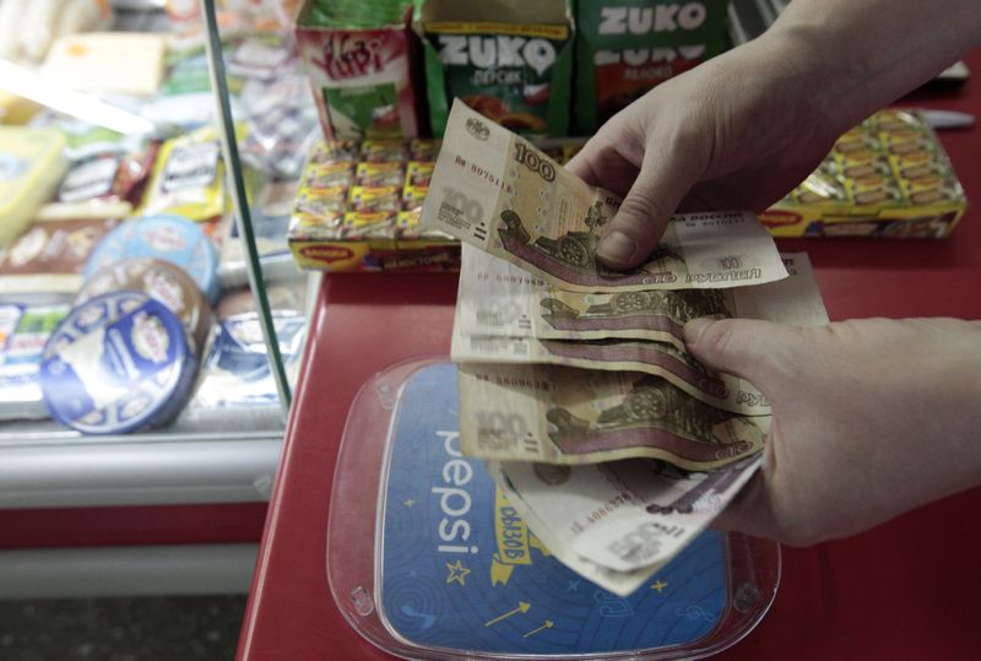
For the stack of small boxes seen at (375, 207) and the fanned banknote seen at (618, 312), which is farther from the camera?
Answer:
The stack of small boxes sits farther back.
how long is the thing, the fanned banknote seen at (618, 312)
Answer:
Probably 6.4 inches.
I want to know how far the cardboard box seen at (876, 185) is from the camera.
Answer:
The depth is 20.6 inches.
